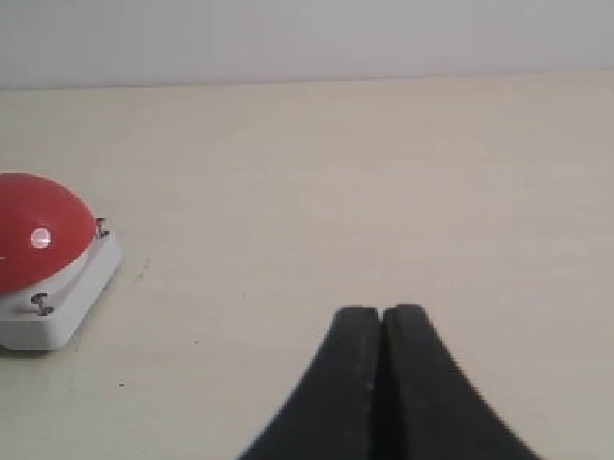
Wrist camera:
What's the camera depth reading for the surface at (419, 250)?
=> Approx. 0.461 m
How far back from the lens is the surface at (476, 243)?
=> Approx. 0.460 m
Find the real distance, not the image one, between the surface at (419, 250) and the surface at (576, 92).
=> Approx. 0.262 m
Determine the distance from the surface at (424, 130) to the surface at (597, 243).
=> Approx. 0.182 m
